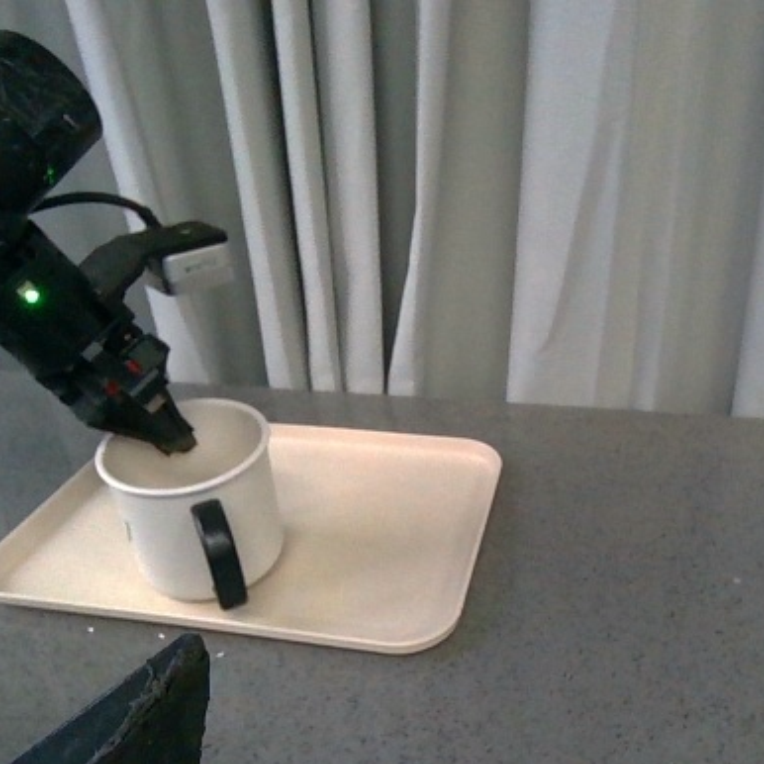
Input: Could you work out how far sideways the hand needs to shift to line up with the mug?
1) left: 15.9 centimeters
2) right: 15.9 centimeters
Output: 1
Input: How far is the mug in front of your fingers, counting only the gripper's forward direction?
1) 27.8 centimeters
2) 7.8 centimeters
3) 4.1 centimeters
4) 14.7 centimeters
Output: 1
